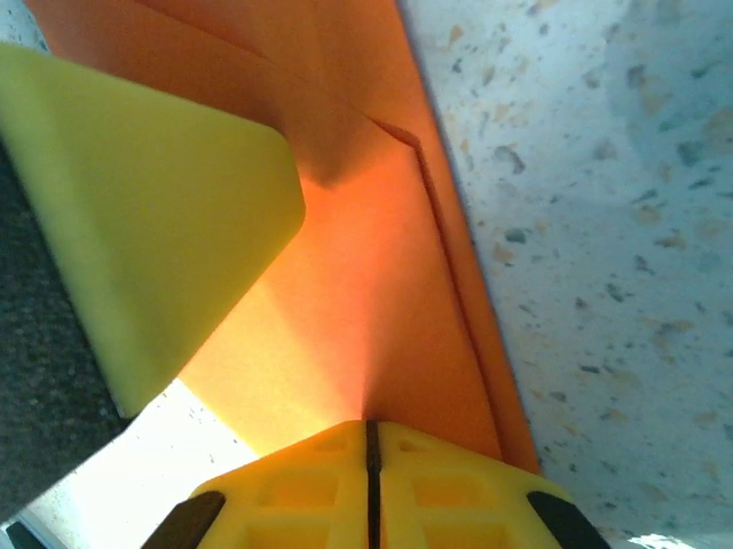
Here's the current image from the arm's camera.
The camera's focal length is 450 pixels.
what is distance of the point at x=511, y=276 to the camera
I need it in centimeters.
6.5 centimeters.
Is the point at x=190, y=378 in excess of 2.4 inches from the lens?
Yep
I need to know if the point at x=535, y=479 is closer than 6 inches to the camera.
Yep
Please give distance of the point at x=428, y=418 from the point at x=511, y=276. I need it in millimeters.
approx 33 millimeters
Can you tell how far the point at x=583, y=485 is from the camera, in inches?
2.8 inches or so.
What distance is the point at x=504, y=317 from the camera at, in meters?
I'd estimate 0.068 meters.
